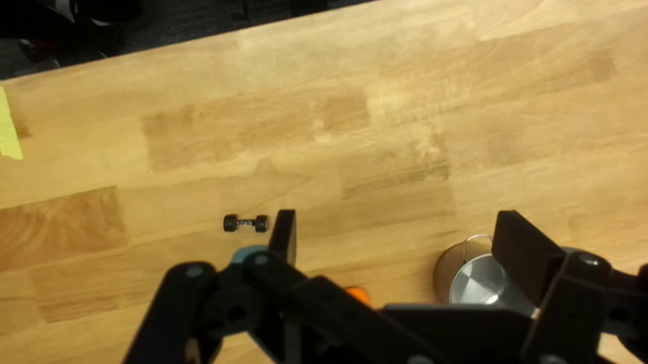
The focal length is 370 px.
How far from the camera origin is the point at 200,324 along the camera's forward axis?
3.69 inches

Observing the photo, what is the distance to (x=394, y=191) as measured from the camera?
44.7 cm

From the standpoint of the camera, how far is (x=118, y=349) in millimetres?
466

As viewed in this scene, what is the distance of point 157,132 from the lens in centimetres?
44.4

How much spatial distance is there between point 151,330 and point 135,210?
41.4 centimetres

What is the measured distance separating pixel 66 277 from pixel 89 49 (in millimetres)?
961

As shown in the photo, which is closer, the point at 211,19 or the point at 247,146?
the point at 247,146

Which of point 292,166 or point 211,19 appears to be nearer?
point 292,166

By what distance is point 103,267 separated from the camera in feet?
1.505

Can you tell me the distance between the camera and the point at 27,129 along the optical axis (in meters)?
0.446

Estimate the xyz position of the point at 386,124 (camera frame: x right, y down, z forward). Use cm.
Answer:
(7.2, -7.1, 44.1)

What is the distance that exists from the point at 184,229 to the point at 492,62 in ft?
1.373

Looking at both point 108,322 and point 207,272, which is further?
point 108,322

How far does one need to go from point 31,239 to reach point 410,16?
532 mm

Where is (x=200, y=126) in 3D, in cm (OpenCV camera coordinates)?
(-15.0, -6.9, 44.3)

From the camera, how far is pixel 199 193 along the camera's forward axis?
450 millimetres

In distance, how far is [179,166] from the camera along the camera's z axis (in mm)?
448

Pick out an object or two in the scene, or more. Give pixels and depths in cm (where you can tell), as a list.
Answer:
- duck [357,294]
- pot [481,282]: 40.7 cm
